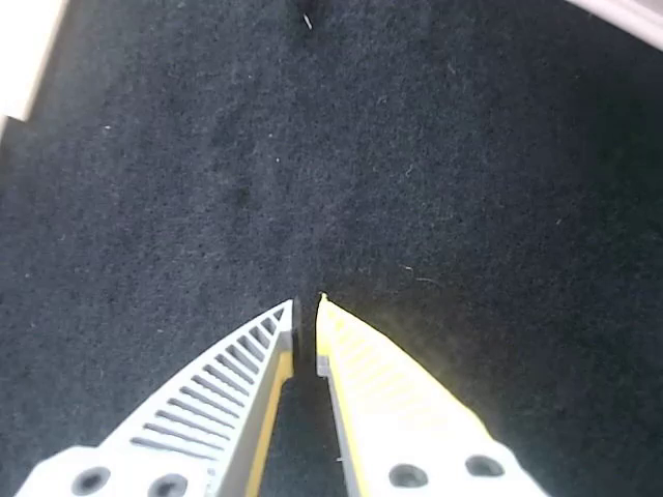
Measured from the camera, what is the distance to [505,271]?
13.6 cm

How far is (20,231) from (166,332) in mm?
55

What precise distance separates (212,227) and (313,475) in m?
0.077

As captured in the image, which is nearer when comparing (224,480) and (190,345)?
(224,480)

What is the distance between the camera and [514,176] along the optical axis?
0.453 feet

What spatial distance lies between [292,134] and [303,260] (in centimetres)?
3.8

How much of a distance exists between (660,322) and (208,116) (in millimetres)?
144

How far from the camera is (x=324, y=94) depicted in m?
0.143

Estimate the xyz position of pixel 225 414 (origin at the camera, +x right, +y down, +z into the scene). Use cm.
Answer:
(-1.8, 3.3, 9.0)

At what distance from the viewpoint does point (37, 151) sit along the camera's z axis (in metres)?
0.145

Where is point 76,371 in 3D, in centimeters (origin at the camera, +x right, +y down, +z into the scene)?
(-7.2, 3.8, 13.9)

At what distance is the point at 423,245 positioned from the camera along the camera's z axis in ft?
0.450

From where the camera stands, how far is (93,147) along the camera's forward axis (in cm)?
14.4

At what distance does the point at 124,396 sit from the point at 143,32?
0.110 meters

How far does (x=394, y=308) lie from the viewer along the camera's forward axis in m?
0.136

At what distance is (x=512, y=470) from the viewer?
73mm

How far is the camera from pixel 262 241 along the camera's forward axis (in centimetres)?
13.9

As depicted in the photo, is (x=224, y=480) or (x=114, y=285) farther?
(x=114, y=285)

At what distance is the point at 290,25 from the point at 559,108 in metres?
0.084

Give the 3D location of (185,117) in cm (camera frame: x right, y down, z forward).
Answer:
(-4.1, -3.8, 14.4)
